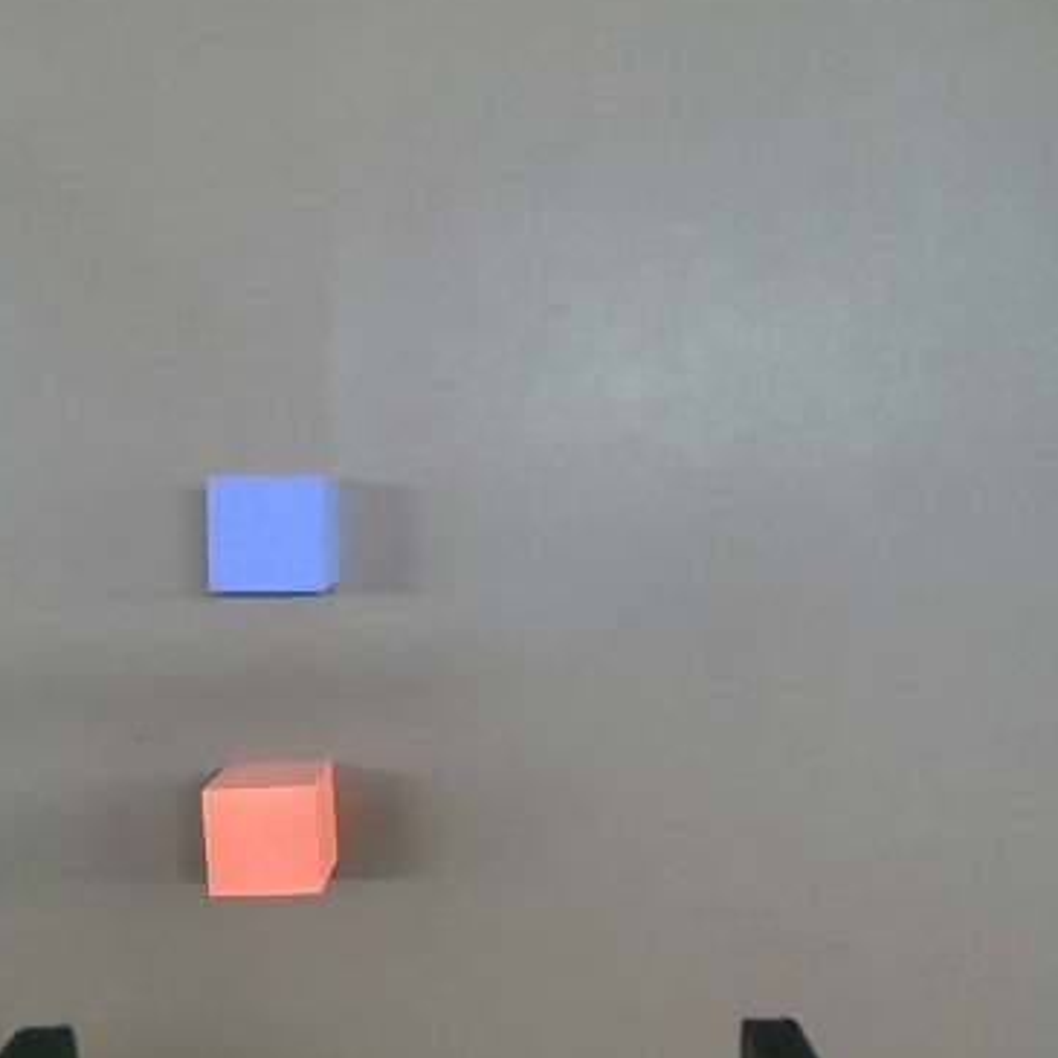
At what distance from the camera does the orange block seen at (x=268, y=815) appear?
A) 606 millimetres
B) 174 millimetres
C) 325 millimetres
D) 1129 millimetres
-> A) 606 millimetres
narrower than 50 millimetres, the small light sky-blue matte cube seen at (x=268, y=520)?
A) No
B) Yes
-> A) No
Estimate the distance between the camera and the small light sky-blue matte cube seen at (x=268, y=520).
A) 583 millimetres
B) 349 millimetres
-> A) 583 millimetres
